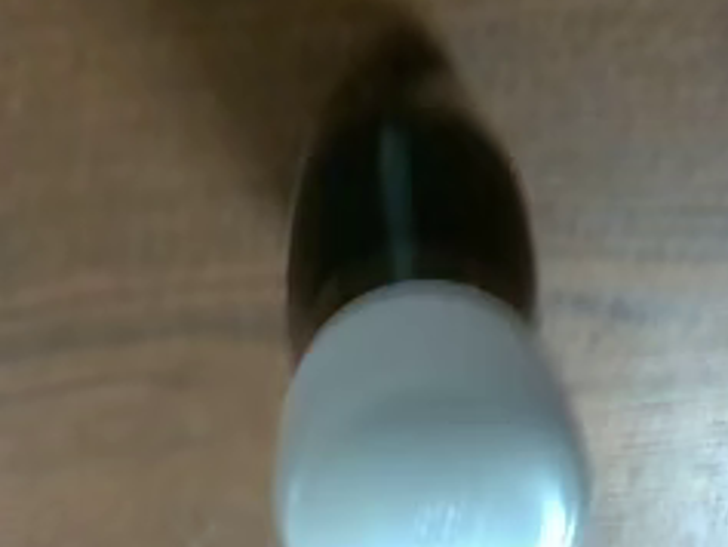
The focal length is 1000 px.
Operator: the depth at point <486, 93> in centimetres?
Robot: Along the camera's viewing axis, point <486, 93> is 18.9 centimetres out.
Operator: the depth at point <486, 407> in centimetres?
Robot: Along the camera's viewing axis, point <486, 407> is 8.7 centimetres out.
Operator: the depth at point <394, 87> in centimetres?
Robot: Along the camera's viewing axis, point <394, 87> is 18.8 centimetres out.
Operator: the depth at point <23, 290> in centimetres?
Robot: Along the camera's viewing axis, point <23, 290> is 20.2 centimetres out.
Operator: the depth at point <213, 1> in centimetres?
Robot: Along the camera's viewing axis, point <213, 1> is 18.3 centimetres out.
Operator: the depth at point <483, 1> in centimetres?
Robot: Along the camera's viewing axis, point <483, 1> is 18.3 centimetres out.
